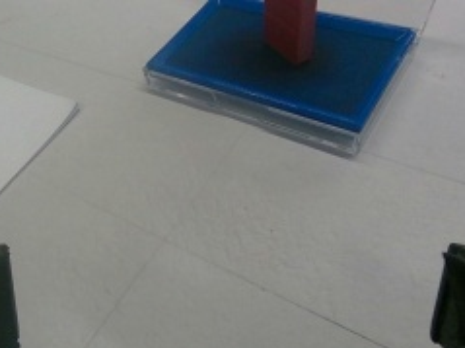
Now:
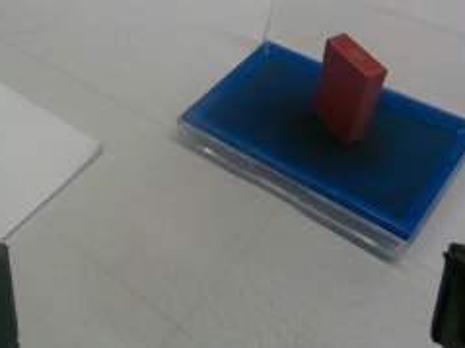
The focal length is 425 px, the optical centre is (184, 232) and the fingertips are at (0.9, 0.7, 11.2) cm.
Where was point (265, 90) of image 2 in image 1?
[219, 33]
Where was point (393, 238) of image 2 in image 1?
[348, 133]
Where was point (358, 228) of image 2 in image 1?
[316, 133]
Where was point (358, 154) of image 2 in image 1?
[309, 70]
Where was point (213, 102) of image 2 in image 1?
[174, 49]
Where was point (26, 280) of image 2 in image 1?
[21, 225]
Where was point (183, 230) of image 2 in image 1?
[160, 161]
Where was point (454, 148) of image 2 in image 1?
[394, 52]
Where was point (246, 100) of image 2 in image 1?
[203, 43]
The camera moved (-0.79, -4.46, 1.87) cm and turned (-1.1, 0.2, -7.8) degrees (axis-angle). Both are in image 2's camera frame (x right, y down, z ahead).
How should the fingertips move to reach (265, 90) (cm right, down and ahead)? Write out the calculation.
In image 1: (219, 33)
Lens distortion: small
Without the rotation = (219, 33) rotated by (1.1, -0.2, 7.8) degrees = (245, 30)
Disparity in y = 30 − 90 = -60 px
Pixels from centre = 30 − 232 = -202 px
Depth = (focal length × move down − pixels from centre × move ahead) / disparity = (425 × (-4.46) − (-202) × 1.87) / (-60) = (-1895.5 − (-377.74)) / (-60) = -1517.76 / (-60) = 25.3 cm
Right of the camera = (x − centre x) × depth / focal length = (265 − 184) × 25.3 / 425 = 4.8 cm
Down from the camera = (y − centre y) × depth / focal length = (90 − 232) × 25.3 / 425 = -8.5 cm
From the fingertips = (right, down, depth) − fingertips = (4.8, -8.5, 25.3) − (0.9, 0.7, 11.2) = (3.9, -9.2, 14.1) cm
If I closed now, would that point be between the fingertips? no
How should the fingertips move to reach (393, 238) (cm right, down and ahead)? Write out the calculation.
In image 1: (348, 133)
Lens distortion: small
Without the rotation = (348, 133) rotated by (1.1, -0.2, 7.8) degrees = (359, 148)
Disparity in y = 148 − 238 = -90 px
Pixels from centre = 148 − 232 = -84 px
Depth = (focal length × move down − pixels from centre × move ahead) / disparity = (425 × (-4.46) − (-84) × 1.87) / (-90) = (-1895.5 − (-157.08)) / (-90) = -1738.42 / (-90) = 19.3 cm
Right of the camera = (x − centre x) × depth / focal length = (393 − 184) × 19.3 / 425 = 9.5 cm
Down from the camera = (y − centre y) × depth / focal length = (238 − 232) × 19.3 / 425 = 0.3 cm
From the fingertips = (right, down, depth) − fingertips = (9.5, 0.3, 19.3) − (0.9, 0.7, 11.2) = (8.6, -0.4, 8.1) cm
If I closed now, would that point be between the fingertips? no
